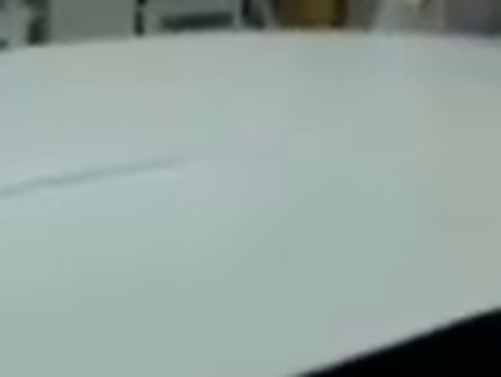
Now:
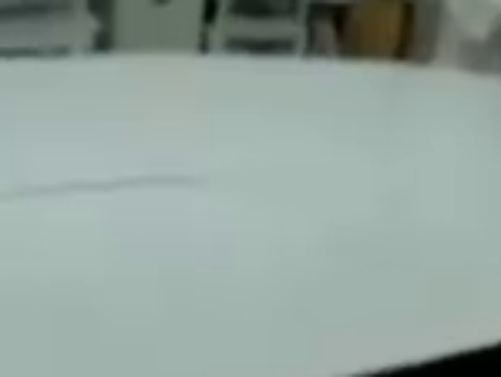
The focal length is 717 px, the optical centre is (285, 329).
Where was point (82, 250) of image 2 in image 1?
[29, 256]
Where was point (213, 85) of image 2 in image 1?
[155, 69]
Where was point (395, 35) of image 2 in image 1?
[331, 1]
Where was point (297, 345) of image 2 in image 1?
[258, 338]
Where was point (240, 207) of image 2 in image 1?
[187, 194]
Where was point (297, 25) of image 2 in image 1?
out of view
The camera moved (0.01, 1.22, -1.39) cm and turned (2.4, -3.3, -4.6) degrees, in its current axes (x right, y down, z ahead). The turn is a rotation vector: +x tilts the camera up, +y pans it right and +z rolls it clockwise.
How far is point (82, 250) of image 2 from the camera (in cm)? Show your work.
Match in image 1: (29, 256)
Lens distortion: too large to triangulate
Depth ≈ 49.2 cm
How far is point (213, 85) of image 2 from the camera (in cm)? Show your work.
Match in image 1: (155, 69)
Lens distortion: too large to triangulate
Depth ≈ 100.4 cm
